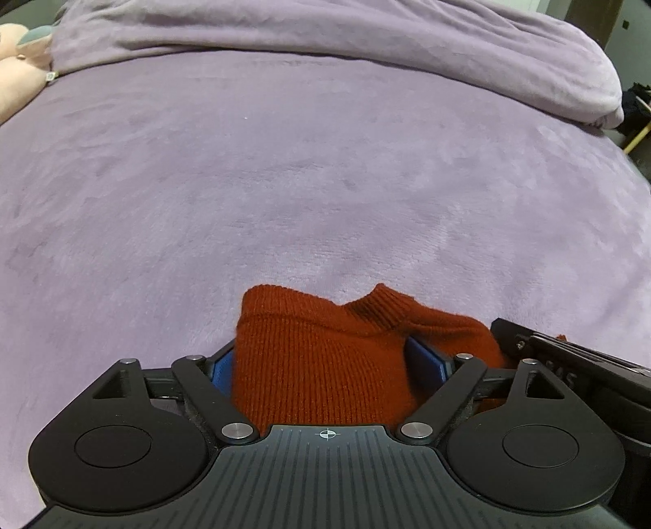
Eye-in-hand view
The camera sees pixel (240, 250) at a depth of 17.8 cm.
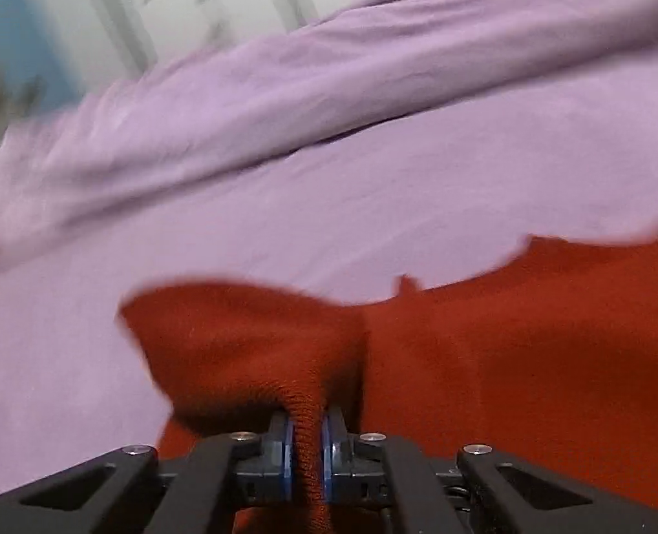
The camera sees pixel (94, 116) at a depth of 90.7 cm.
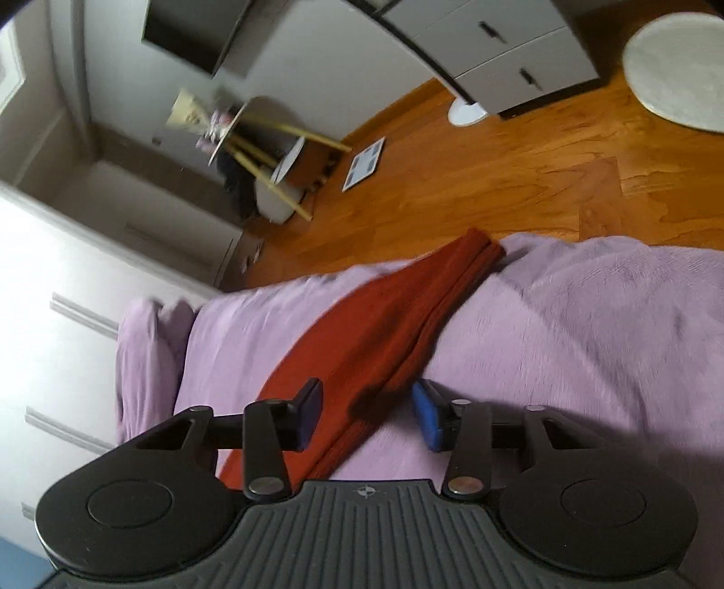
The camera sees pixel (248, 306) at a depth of 44.9 cm.
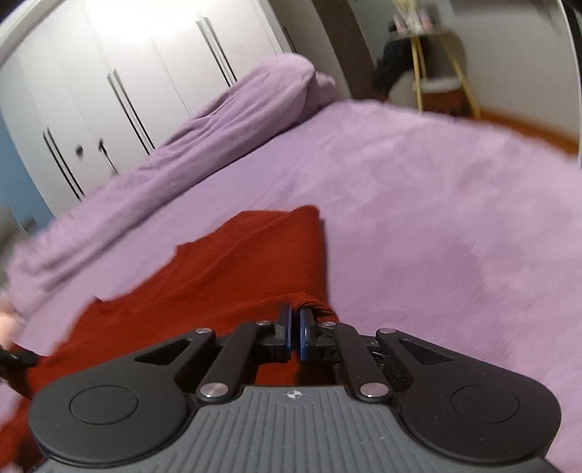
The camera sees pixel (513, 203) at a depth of 16.7 cm.
